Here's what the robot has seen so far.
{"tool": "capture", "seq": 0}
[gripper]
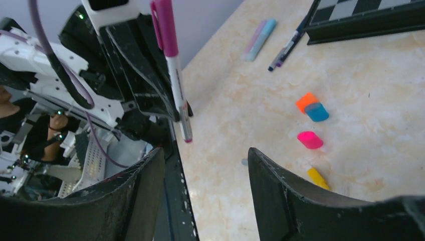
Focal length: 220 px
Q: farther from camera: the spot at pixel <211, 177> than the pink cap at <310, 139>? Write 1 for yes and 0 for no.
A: 1
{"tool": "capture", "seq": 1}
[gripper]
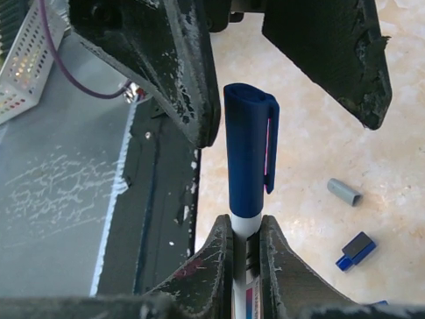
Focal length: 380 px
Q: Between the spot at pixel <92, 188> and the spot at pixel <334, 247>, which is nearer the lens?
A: the spot at pixel <334, 247>
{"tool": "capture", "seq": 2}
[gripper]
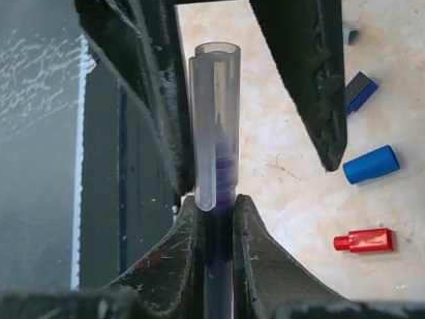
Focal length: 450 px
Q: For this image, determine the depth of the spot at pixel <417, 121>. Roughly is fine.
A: 27 cm
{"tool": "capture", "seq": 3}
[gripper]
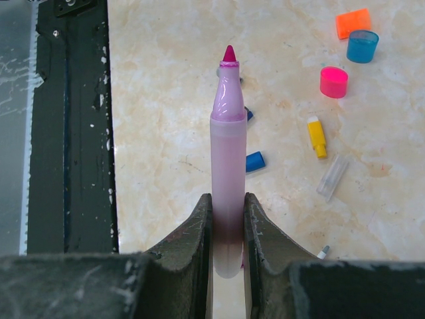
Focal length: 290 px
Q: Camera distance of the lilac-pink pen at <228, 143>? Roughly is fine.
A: 11 cm
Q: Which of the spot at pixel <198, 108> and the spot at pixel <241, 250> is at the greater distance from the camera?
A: the spot at pixel <198, 108>
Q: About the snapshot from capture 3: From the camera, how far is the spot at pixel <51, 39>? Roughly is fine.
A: 44 cm
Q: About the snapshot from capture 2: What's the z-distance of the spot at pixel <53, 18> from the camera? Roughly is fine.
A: 57 cm
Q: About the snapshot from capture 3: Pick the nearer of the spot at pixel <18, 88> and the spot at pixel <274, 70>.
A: the spot at pixel <274, 70>
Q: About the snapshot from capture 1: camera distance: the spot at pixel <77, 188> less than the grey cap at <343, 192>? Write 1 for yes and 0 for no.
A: 0
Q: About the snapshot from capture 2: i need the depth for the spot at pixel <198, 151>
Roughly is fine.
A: 12 cm
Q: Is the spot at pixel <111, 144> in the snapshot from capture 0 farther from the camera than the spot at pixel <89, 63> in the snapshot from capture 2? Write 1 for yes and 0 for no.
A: 1
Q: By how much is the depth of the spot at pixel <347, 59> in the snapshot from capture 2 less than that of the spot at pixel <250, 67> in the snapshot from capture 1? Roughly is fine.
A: 18 cm
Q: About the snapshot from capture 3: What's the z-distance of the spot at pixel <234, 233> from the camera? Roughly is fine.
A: 12 cm
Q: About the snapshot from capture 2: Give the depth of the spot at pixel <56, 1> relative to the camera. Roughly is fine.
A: 58 cm
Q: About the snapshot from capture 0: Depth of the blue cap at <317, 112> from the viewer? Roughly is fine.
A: 32 cm
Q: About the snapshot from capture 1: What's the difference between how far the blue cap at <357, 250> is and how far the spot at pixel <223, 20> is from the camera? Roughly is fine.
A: 12 cm
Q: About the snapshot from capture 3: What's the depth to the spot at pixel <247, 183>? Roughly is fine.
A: 29 cm
